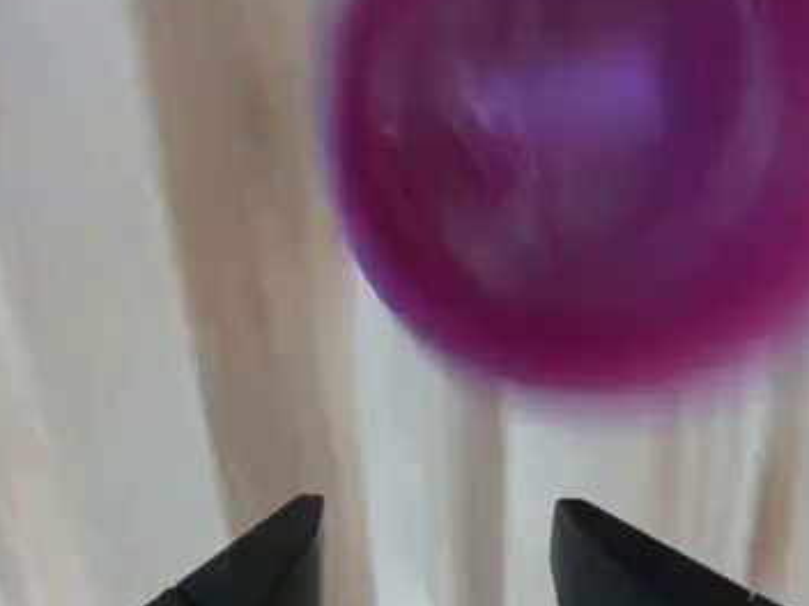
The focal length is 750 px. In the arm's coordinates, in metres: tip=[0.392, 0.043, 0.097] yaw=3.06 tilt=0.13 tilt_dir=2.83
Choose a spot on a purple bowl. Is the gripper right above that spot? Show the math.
Purple bowl: pixel (633, 171)
Spot straight below the gripper: (370, 326)
Gap right in the image ≈ 0.073 m
Gap up in the image ≈ 0.042 m
Image right, in the arm's axes = (cos(yaw), sin(yaw)) = (cos(3.06), sin(3.06)) = (-0.997, 0.082)
Image up, in the arm's axes = (-sin(yaw), cos(yaw)) = (-0.082, -0.997)
Move = gap right × image right + gap up × image up = 0.073 × (-0.997, 0.082) + 0.042 × (-0.082, -0.997) = (-0.076, -0.036) m
Target = tip + move = (0.392, 0.043) + (-0.076, -0.036) = (0.316, 0.007) m
Distance to move = √((-0.076)² + (-0.036)²) = 0.084 m
Lined up (within 0.02 m)? 0.084 ≥ 0.02, so no
